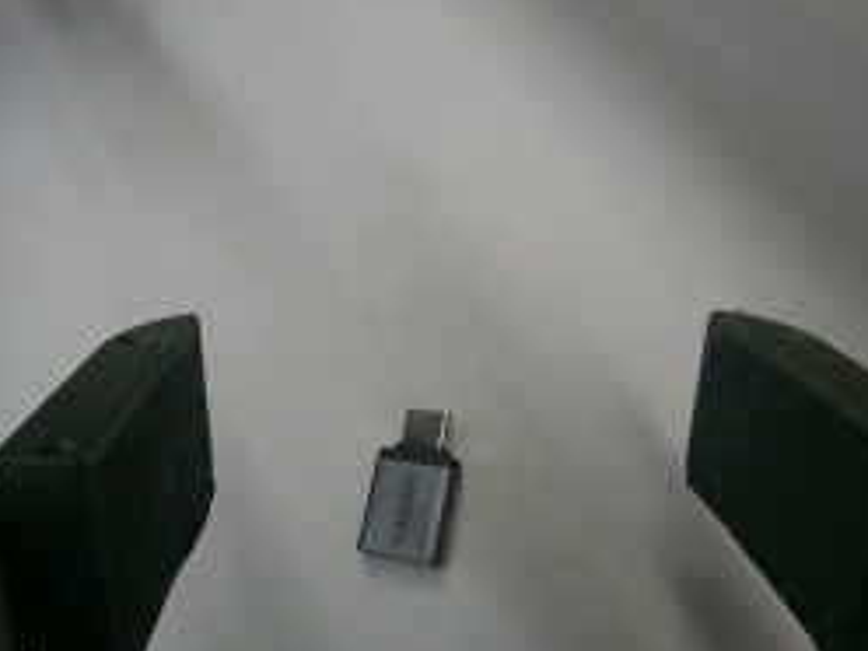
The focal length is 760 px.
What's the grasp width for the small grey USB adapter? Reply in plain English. To grasp the small grey USB adapter, the gripper must open about 0.014 m.
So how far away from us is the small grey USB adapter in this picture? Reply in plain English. The z-distance from the camera to the small grey USB adapter is 0.128 m.
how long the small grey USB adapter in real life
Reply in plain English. The true length of the small grey USB adapter, not its pixel size, is 0.026 m.
